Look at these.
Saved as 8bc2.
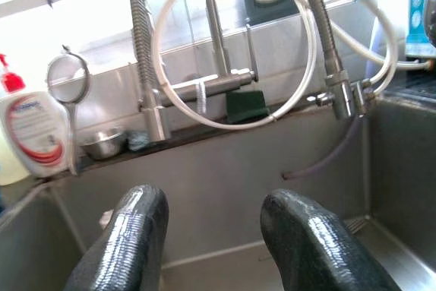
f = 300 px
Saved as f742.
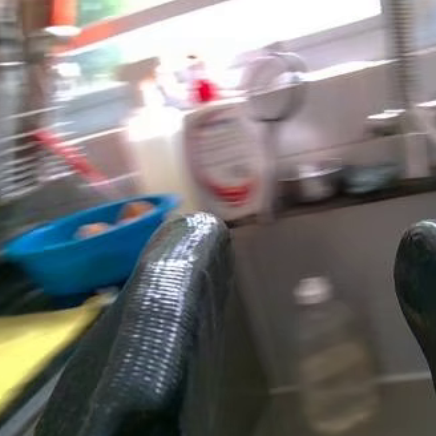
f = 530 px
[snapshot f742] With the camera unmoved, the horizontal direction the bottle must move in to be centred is left.
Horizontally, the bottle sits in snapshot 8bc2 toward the left.
